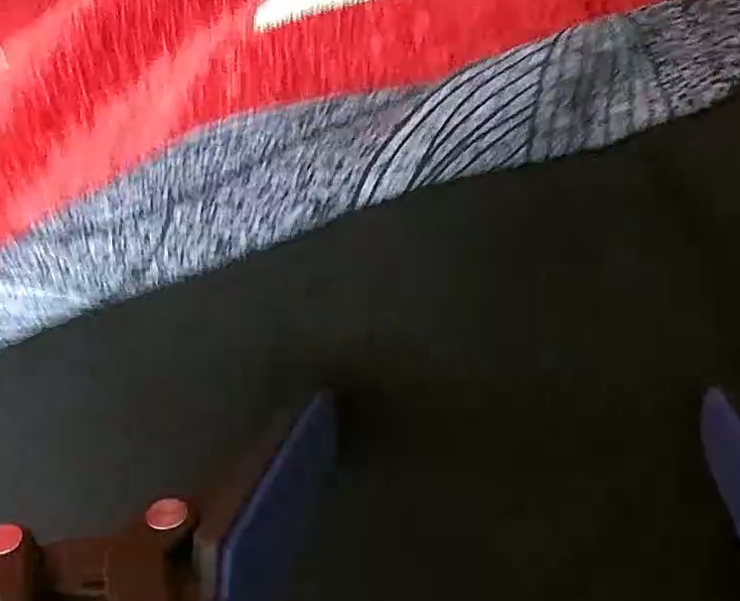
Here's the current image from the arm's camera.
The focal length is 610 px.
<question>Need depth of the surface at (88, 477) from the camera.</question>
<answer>0.129 m</answer>
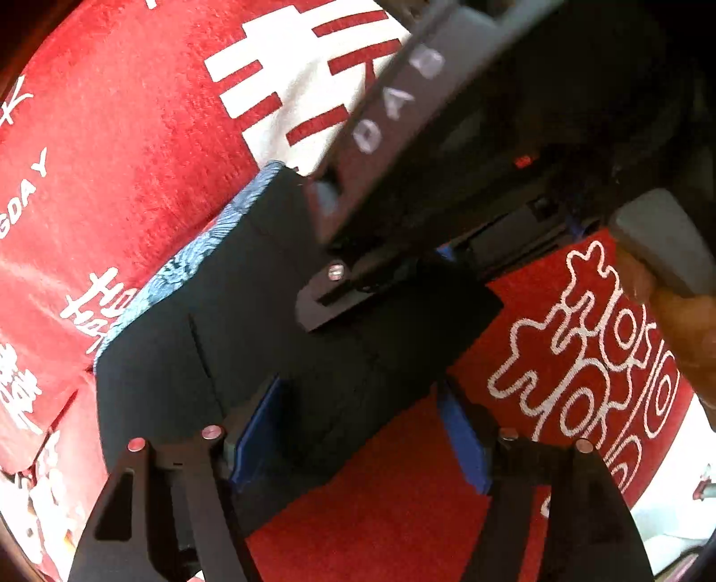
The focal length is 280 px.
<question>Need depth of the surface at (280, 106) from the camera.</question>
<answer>0.226 m</answer>
